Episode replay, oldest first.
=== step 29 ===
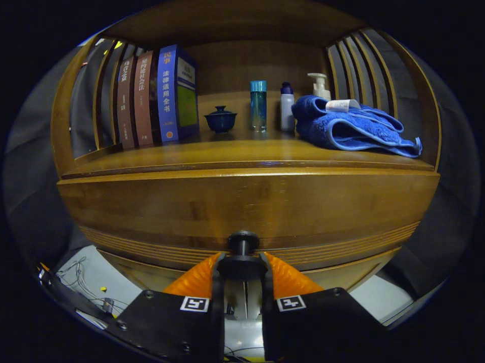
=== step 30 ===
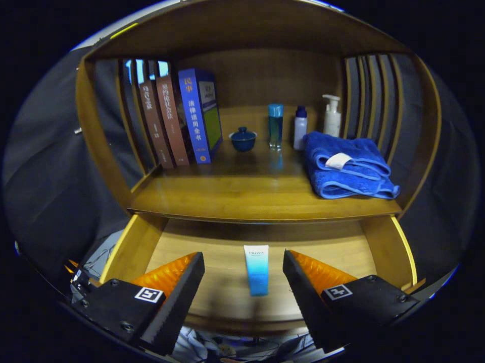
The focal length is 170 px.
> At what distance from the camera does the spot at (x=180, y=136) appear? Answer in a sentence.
Along the camera's viewing axis, the spot at (x=180, y=136) is 357 mm out.
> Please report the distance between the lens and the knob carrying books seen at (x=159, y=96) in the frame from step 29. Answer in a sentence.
Along the camera's viewing axis, the knob carrying books seen at (x=159, y=96) in the frame from step 29 is 259 mm out.
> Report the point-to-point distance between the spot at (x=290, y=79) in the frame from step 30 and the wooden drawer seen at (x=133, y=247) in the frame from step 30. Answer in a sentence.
Taking depth into account, the spot at (x=290, y=79) in the frame from step 30 and the wooden drawer seen at (x=133, y=247) in the frame from step 30 are 619 mm apart.
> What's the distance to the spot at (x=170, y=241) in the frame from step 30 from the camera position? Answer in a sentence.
The depth of the spot at (x=170, y=241) in the frame from step 30 is 334 mm.
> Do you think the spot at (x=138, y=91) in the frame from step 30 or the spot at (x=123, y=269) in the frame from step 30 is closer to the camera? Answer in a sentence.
Of the spot at (x=138, y=91) in the frame from step 30 and the spot at (x=123, y=269) in the frame from step 30, the one in front from the camera's view is the spot at (x=123, y=269) in the frame from step 30.
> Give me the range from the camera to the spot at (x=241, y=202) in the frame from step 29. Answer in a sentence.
The camera is separated from the spot at (x=241, y=202) in the frame from step 29 by 123 mm.
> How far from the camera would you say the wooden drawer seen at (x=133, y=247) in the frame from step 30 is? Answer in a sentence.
The distance from the camera to the wooden drawer seen at (x=133, y=247) in the frame from step 30 is 242 mm.
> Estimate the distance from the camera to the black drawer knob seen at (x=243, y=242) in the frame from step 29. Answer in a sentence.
As far as I can tell, the black drawer knob seen at (x=243, y=242) in the frame from step 29 is 130 mm from the camera.
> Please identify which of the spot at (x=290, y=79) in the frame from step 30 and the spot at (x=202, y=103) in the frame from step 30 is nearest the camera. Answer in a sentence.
Looking at the spot at (x=290, y=79) in the frame from step 30 and the spot at (x=202, y=103) in the frame from step 30, what sits nearer the lens is the spot at (x=202, y=103) in the frame from step 30.
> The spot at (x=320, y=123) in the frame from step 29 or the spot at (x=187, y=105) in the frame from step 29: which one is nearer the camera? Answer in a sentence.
Depth-wise, of the spot at (x=320, y=123) in the frame from step 29 and the spot at (x=187, y=105) in the frame from step 29, the nearer is the spot at (x=320, y=123) in the frame from step 29.
